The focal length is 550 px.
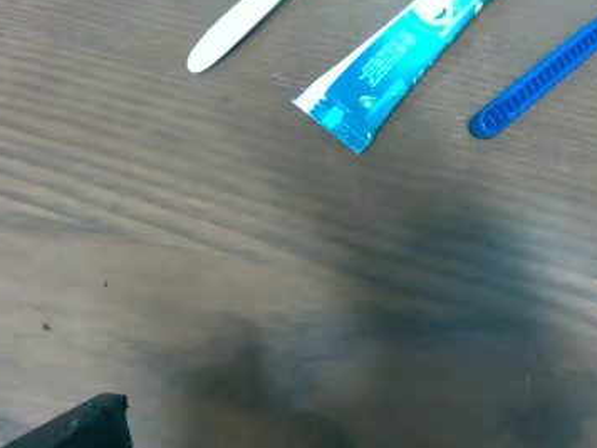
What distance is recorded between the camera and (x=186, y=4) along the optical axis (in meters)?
0.244

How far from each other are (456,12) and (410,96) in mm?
40

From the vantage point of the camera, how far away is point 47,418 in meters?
0.172

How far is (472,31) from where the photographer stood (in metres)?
0.232

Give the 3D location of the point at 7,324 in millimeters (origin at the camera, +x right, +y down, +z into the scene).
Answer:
(-90, 32, 186)

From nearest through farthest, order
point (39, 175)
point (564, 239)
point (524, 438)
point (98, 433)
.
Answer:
point (98, 433), point (524, 438), point (564, 239), point (39, 175)

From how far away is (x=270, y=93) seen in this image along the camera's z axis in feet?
0.726

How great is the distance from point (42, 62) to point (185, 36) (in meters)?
0.056

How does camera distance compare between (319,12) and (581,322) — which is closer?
(581,322)

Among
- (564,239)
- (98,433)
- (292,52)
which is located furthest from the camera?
(292,52)

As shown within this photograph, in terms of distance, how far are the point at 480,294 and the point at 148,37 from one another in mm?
169

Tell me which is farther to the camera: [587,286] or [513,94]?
[513,94]

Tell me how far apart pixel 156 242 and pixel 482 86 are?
0.463ft

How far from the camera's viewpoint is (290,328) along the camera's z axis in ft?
0.588

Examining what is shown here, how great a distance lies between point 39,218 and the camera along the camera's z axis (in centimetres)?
20.2

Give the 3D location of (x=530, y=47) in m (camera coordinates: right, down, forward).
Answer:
(0.102, -0.077, 0.227)

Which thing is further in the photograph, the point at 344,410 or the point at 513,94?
the point at 513,94

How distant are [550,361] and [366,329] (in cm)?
6.2

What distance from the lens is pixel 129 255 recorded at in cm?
19.4

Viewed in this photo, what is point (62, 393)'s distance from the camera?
0.574ft

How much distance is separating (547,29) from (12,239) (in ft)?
0.752

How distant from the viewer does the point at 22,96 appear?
0.226 meters

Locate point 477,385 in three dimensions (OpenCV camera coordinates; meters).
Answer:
(0.057, 0.051, 0.167)
